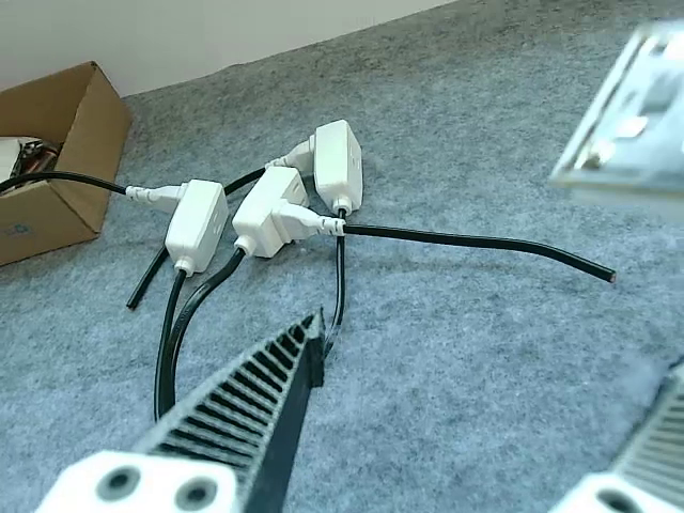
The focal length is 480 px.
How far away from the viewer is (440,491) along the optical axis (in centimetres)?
17.6

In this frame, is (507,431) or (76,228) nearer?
(507,431)

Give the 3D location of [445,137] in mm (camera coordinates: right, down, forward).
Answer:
(64, -74, 297)

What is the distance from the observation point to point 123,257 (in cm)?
30.0

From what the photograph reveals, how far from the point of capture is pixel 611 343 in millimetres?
194

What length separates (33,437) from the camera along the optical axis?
23.3 centimetres

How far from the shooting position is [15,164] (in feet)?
1.173

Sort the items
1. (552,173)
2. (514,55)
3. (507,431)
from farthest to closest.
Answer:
(514,55)
(552,173)
(507,431)

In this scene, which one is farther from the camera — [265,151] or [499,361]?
[265,151]

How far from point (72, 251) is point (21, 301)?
0.042 metres

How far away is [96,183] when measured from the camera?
11.42 inches

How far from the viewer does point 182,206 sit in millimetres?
268

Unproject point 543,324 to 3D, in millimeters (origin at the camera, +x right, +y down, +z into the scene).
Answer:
(86, 29, 206)

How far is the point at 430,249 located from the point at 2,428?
0.232 metres

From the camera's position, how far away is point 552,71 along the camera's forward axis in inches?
12.26

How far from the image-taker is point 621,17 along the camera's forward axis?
32.9 cm

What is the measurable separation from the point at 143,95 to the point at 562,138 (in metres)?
0.346

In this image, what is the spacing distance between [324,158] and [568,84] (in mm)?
161

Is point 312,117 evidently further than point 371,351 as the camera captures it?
Yes

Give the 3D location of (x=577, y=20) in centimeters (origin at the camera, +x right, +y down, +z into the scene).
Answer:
(16.6, -16.5, 33.9)

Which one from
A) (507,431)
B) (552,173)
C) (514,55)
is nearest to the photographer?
(507,431)

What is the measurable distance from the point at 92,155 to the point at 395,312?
242 mm

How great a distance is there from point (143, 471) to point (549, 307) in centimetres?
18.1
